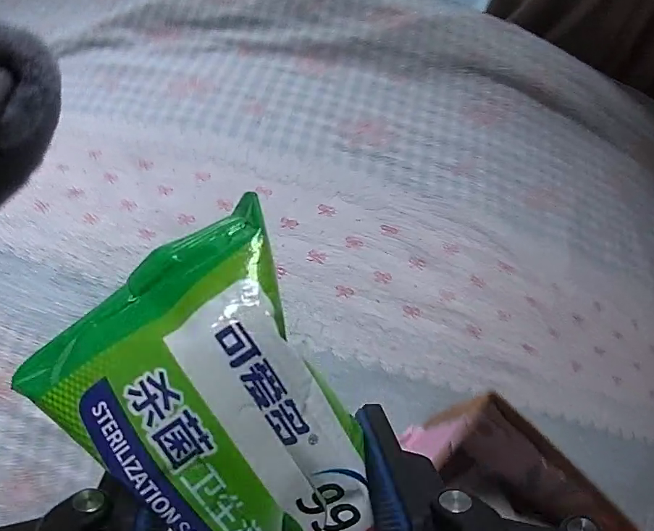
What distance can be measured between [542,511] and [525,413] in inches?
3.45

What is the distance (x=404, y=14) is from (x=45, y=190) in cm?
46.1

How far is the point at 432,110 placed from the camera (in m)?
0.460

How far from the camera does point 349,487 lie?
0.301ft

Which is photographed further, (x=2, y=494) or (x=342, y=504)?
(x=2, y=494)

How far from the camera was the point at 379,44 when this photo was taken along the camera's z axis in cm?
47.8

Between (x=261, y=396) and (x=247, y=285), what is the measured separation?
25mm

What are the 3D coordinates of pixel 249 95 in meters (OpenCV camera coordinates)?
(-0.076, -0.178, 0.436)

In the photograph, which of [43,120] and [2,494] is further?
[2,494]

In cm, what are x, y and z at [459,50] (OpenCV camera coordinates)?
(17.1, -26.6, 48.8)

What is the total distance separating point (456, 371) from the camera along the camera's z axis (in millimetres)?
352

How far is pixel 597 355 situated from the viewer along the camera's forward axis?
14.86 inches

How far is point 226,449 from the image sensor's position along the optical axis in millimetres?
84

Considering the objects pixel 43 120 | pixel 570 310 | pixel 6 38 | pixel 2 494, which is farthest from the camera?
pixel 570 310

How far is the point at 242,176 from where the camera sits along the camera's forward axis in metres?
0.397

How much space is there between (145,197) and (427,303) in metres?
0.267

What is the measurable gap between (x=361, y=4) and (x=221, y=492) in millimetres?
554

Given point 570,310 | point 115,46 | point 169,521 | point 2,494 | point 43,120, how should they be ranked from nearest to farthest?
1. point 169,521
2. point 43,120
3. point 2,494
4. point 570,310
5. point 115,46

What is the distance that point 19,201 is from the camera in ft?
1.175

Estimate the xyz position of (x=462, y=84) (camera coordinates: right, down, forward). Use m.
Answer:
(0.166, -0.215, 0.482)

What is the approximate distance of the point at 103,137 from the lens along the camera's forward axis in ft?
1.302

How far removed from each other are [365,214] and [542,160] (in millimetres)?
236

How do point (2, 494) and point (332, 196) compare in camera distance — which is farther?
point (332, 196)
